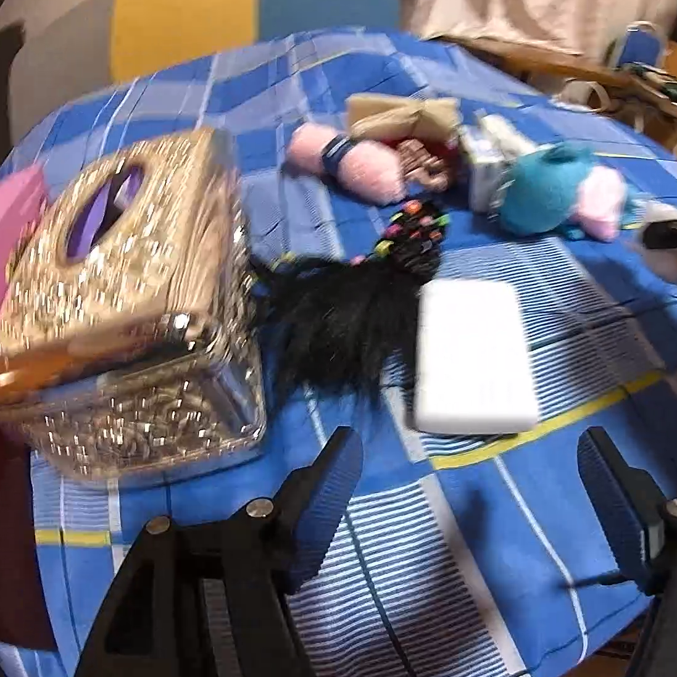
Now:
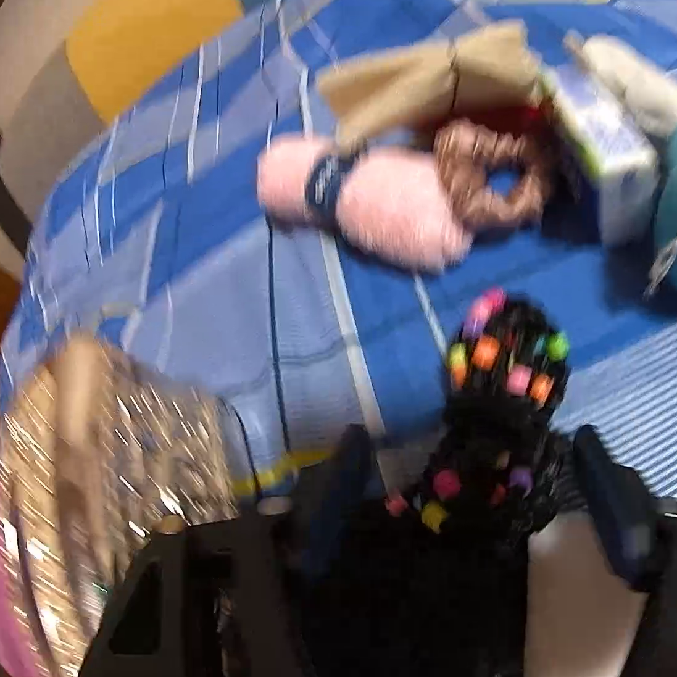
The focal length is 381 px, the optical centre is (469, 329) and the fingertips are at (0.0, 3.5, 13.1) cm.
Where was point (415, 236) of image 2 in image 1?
[380, 182]
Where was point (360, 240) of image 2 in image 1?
[348, 179]
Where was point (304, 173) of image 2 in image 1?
[325, 141]
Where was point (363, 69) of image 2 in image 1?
[371, 99]
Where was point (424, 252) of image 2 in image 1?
[383, 190]
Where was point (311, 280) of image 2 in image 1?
[308, 198]
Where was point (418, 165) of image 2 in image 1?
[388, 151]
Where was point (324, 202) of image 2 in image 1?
[333, 157]
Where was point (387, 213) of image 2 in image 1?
[369, 167]
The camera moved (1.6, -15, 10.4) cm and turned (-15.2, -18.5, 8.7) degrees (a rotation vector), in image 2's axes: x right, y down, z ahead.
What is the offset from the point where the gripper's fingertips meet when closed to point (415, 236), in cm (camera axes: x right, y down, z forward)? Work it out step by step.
In image 1: (380, 182)
Lens distortion: too large to triangulate
Estimated depth ≈ 16.0 cm
Right of the camera = (x − centre x) × depth / focal length = (415 − 469) × 16.0 / 381 = -2.3 cm
Down from the camera = (y − centre y) × depth / focal length = (236 − 329) × 16.0 / 381 = -3.9 cm
Offset = (right, down, depth) − fingertips = (-2.3, -3.9, 16.0) − (0.0, 3.5, 13.1) = (-2.3, -7.4, 2.9) cm
If I closed now, would that point be between the fingertips? no
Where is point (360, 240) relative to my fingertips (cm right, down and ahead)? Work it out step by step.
In image 1: (348, 179)
Lens distortion: too large to triangulate
Estimated depth ≈ 17.0 cm
Right of the camera ≈ -5.1 cm
Down from the camera ≈ -4.1 cm
Offset = (right, down, depth) − fingertips = (-5.1, -4.1, 17.0) − (0.0, 3.5, 13.1) = (-5.1, -7.6, 3.9) cm
If I closed now, would that point be between the fingertips? no
